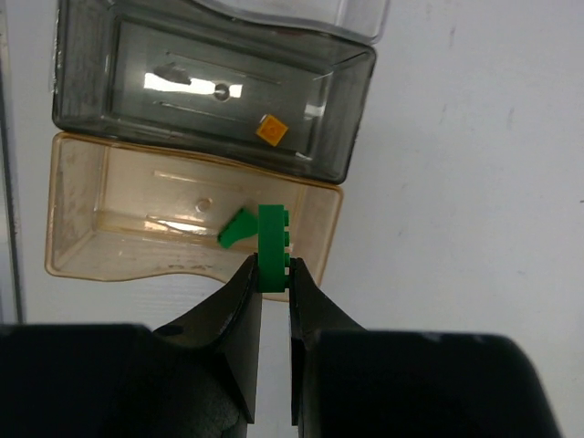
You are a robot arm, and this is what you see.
**Question:** Tell me which of pixel (270,391) and pixel (260,42) is more distant from the lens.
**Answer:** Pixel (270,391)

**Question:** Tell me which of pixel (96,178) and pixel (553,134) is more distant from the lens.
**Answer:** Pixel (553,134)

**Question:** Tell me which of pixel (318,192) and pixel (556,187) is more distant from the lens.
**Answer:** Pixel (556,187)

**Question:** How far does pixel (186,99) lie from the point of view of this shot?
**Answer:** 24.4 cm

